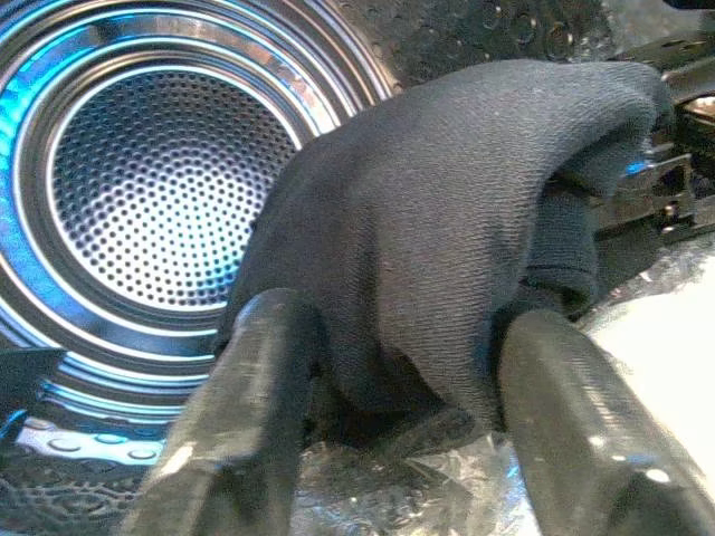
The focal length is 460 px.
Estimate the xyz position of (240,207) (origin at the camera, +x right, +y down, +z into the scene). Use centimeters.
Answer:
(-16.0, -8.1, 61.1)

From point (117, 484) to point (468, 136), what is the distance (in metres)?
0.445

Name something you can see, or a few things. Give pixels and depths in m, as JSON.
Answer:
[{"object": "drum", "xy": [169, 190], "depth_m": 0.576}]

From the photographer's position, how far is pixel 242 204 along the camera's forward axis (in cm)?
61.2

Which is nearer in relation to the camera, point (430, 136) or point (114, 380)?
point (430, 136)

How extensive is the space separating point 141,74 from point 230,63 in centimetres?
10.9

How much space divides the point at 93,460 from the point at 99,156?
0.340 metres

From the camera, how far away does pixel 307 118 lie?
2.045 ft

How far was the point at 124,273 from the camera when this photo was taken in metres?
0.555

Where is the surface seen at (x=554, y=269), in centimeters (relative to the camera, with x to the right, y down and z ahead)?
(3.9, 0.0, 9.2)

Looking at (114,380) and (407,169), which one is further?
(114,380)

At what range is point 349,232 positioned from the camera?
0.103m

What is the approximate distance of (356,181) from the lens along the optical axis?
10.8 centimetres

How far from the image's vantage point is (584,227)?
97mm

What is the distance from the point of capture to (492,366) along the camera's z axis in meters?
0.086

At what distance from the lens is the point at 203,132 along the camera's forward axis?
1.934ft

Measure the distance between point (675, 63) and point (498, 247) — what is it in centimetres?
8.4

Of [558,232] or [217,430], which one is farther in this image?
[558,232]
